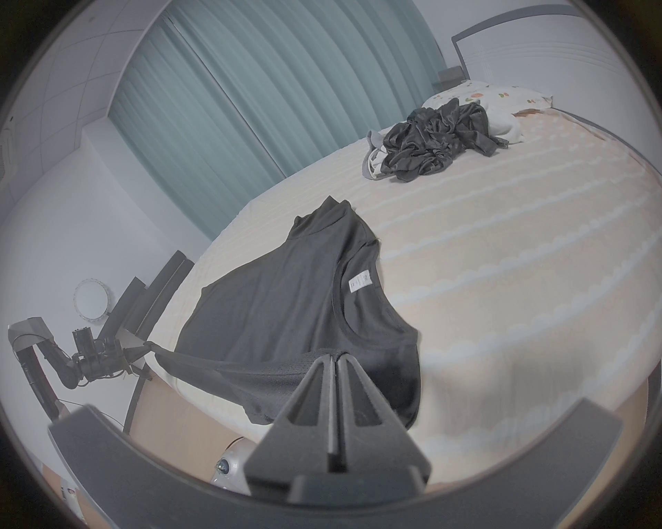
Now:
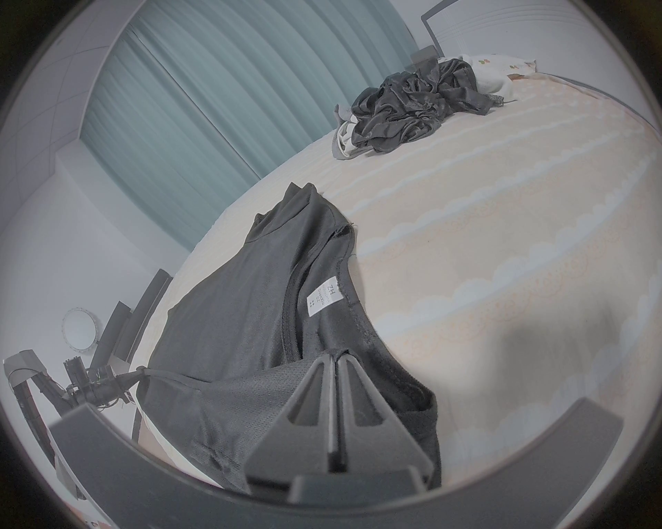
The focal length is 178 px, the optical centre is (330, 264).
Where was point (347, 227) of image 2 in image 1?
[374, 241]
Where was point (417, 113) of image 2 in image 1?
[434, 150]
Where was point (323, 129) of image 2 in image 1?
[349, 137]
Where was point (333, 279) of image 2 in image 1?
[366, 271]
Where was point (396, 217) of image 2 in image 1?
[407, 238]
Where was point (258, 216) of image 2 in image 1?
[297, 218]
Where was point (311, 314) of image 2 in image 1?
[352, 291]
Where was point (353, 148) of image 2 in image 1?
[380, 173]
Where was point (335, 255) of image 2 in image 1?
[366, 257]
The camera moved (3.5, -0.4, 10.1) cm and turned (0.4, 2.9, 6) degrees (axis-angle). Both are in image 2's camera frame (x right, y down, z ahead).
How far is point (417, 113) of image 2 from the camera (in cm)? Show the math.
In image 1: (434, 150)
Lens distortion: too large to triangulate
Depth ≈ 25.0 cm
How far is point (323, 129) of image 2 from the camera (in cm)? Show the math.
In image 1: (349, 137)
Lens distortion: too large to triangulate
Depth ≈ 121.9 cm
